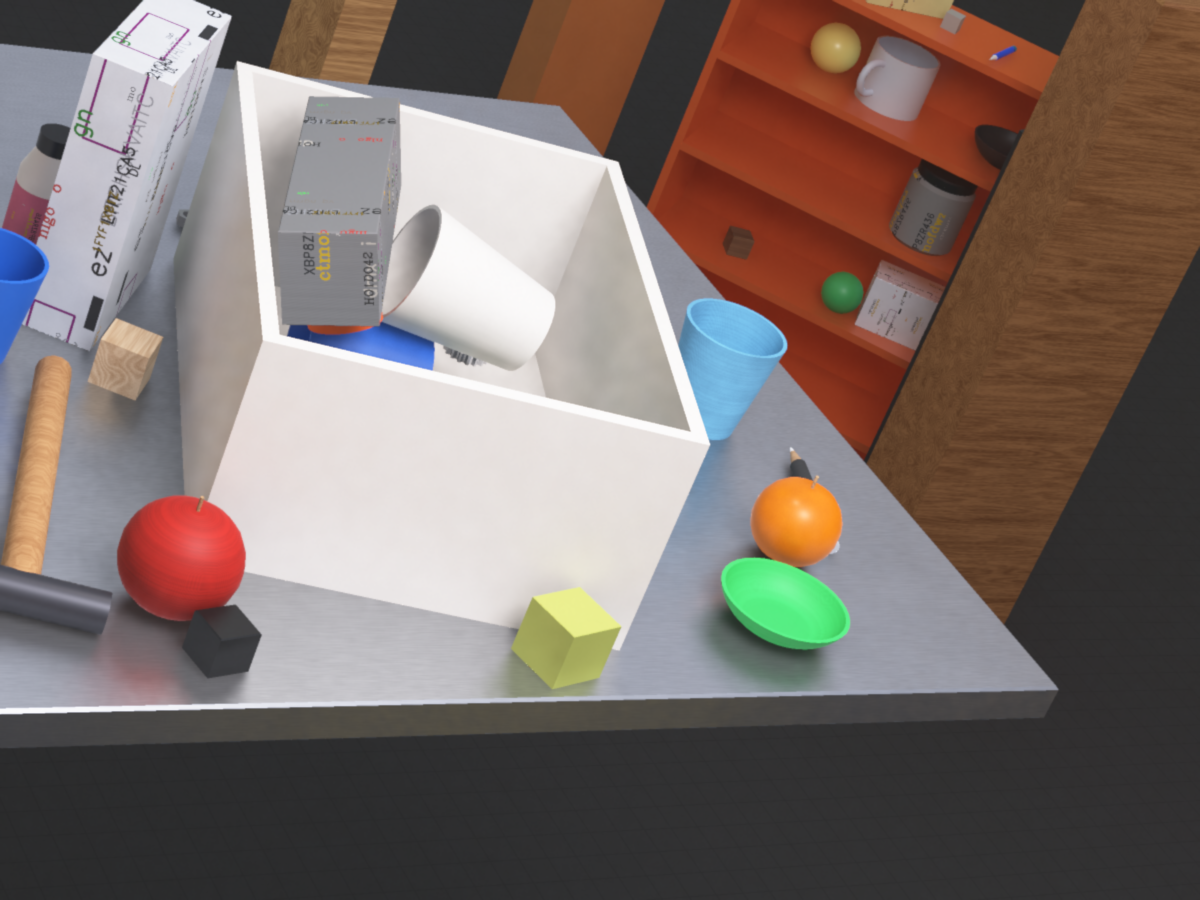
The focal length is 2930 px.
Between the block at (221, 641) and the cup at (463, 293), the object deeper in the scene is the cup.
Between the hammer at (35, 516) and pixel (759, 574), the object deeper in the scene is pixel (759, 574).
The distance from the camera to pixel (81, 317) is 2.05 m.
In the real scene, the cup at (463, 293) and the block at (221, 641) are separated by 0.37 m, point to point.
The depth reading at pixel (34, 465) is 1.87 m.
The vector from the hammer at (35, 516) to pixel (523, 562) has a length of 0.32 m.
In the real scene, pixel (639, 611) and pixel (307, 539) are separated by 0.26 m, point to point.
